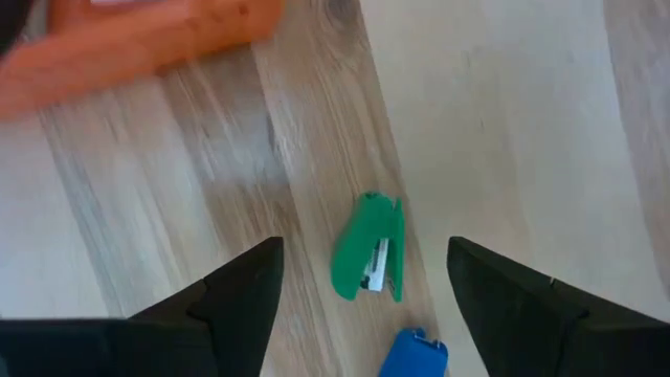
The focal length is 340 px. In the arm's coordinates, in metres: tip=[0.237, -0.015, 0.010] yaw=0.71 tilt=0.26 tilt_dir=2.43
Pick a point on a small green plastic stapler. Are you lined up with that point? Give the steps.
Small green plastic stapler: pixel (369, 248)
Going straight down, the gripper lands at: (366, 241)
Gap right in the image ≈ 0.001 m
Gap up in the image ≈ -0.002 m
Image right, in the arm's axes = (cos(yaw), sin(yaw)) = (cos(0.71), sin(0.71)) = (0.758, 0.652)
Image up, in the arm's axes = (-sin(yaw), cos(yaw)) = (-0.652, 0.758)
Move = gap right · image right + gap up · image up = 0.001 · (0.758, 0.652) + (-0.002) · (-0.652, 0.758) = (0.002, -0.001) m
Target = tip + move = (0.237, -0.015) + (0.002, -0.001) = (0.239, -0.016) m
Distance to move = √(0.002² + (-0.001)²) = 0.002 m
Lined up (within 0.02 m)? 0.002 < 0.02, so yes
